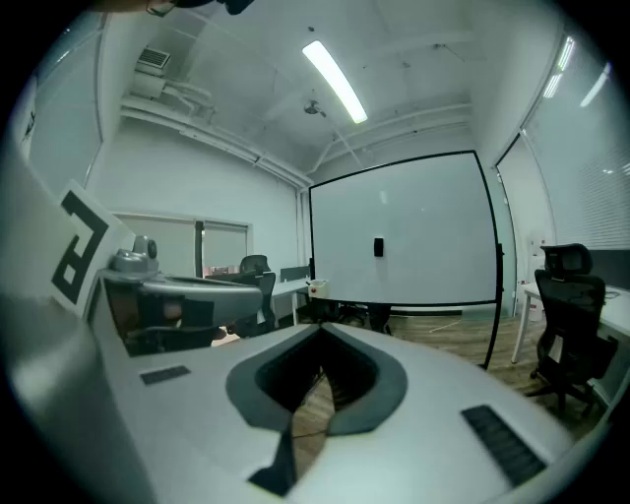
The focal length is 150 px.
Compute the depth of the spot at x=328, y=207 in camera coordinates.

Around 1.04 m

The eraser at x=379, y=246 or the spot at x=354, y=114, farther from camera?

The spot at x=354, y=114

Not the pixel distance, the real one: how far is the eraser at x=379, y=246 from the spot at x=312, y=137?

Around 2.85 m

